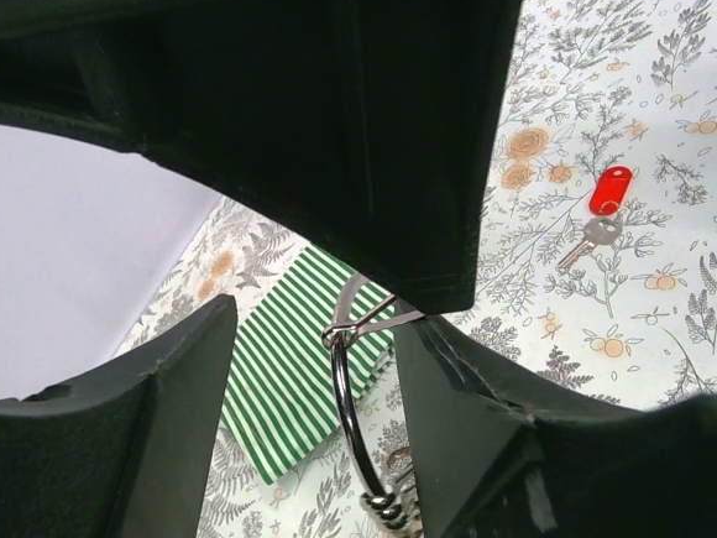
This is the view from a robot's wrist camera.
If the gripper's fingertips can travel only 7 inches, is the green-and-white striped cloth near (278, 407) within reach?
no
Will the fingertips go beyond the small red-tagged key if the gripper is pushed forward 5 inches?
no
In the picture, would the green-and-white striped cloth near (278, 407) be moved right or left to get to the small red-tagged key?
right
